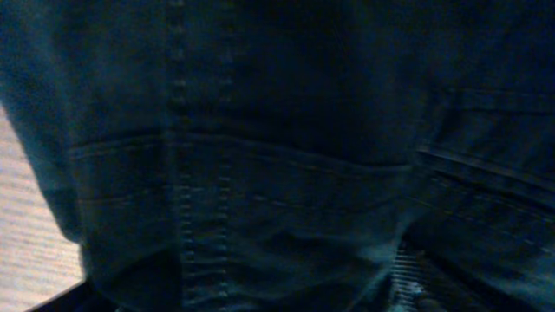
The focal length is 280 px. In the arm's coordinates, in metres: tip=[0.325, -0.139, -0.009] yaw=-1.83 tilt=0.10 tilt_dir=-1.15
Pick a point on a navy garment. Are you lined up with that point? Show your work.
Navy garment: at (261, 137)
Going straight down, the gripper lands at: (276, 253)
Gap right in the picture ~ -0.004 m
Gap up in the picture ~ 0.040 m
Picture right, in the arm's axes = (cos(yaw), sin(yaw)) = (cos(-1.83), sin(-1.83)) = (-0.256, -0.967)
Picture up, in the arm's axes = (-sin(yaw), cos(yaw)) = (0.967, -0.256)
Move = gap right * picture right + gap up * picture up = -0.004 * (-0.256, -0.967) + 0.040 * (0.967, -0.256) = (0.040, -0.006) m
Goal = tip + move = (0.325, -0.139) + (0.040, -0.006) = (0.365, -0.145) m
Distance to move = sqrt(0.040**2 + (-0.006)**2) = 0.040 m
Lined up (within 0.02 m)? 0.040 >= 0.02, so no
